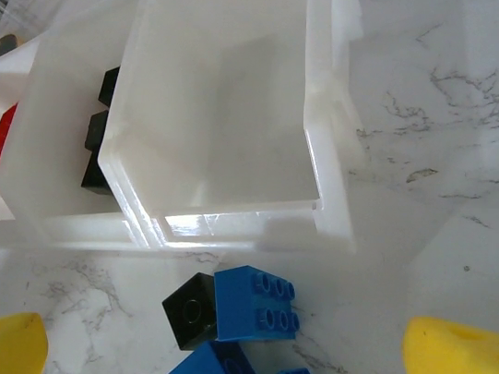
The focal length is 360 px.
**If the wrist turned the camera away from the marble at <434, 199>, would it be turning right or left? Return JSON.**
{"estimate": "left"}

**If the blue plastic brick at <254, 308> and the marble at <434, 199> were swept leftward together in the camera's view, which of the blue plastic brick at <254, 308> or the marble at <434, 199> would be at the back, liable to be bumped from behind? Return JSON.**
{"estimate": "the marble"}

